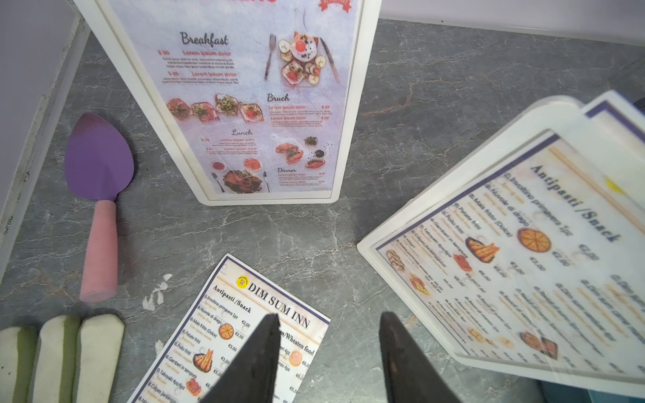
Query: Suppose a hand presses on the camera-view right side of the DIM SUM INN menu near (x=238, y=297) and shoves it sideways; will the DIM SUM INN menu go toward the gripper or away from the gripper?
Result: away from the gripper
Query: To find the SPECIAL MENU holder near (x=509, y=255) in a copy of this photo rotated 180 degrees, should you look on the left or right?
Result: left
